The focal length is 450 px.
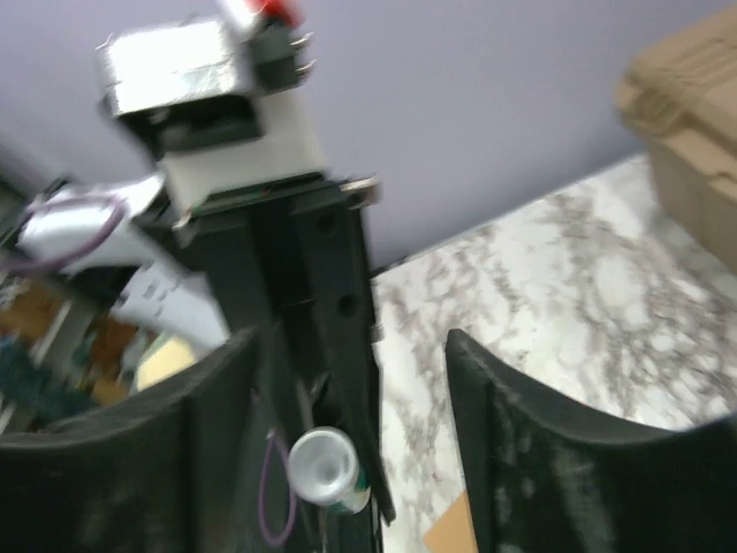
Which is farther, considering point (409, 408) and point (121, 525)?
point (409, 408)

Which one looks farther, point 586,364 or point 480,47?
point 480,47

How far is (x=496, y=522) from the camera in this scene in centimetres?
9.2

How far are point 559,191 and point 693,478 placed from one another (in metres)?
0.73

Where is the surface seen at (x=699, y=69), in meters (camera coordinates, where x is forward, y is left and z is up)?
(0.397, -0.292, 0.187)

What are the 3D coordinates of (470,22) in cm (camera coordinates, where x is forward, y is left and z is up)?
(57.0, -12.5, 32.8)

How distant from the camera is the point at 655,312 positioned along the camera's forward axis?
50.9 cm

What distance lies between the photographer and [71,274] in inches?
17.44

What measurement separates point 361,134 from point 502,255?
27.8 cm

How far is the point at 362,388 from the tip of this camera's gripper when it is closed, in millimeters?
30

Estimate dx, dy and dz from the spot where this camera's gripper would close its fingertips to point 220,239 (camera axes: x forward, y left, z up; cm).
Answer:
(1.0, 4.8, 3.4)

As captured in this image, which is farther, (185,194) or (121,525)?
(185,194)

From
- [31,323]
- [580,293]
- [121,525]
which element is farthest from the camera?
[31,323]

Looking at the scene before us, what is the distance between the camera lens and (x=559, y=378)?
0.52m

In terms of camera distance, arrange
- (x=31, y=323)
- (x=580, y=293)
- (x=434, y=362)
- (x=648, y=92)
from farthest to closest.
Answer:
(x=31, y=323)
(x=434, y=362)
(x=580, y=293)
(x=648, y=92)

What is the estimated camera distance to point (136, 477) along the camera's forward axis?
0.07m

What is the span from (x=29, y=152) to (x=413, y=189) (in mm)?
572

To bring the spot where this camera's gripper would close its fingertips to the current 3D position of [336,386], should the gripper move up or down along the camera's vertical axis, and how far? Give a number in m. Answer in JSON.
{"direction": "down", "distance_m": 0.021}

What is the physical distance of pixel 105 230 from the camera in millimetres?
353

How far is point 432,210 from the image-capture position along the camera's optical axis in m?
0.77

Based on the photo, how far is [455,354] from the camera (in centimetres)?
13.4

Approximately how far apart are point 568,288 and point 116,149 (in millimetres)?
661

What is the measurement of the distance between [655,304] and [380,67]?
0.45 metres

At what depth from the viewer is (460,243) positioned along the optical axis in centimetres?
74.3

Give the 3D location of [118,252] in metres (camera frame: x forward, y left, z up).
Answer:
(0.399, 0.226, 0.024)

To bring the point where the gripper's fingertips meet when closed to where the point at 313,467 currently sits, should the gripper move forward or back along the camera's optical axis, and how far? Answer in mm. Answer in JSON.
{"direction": "back", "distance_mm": 19}

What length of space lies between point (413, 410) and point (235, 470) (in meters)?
0.50
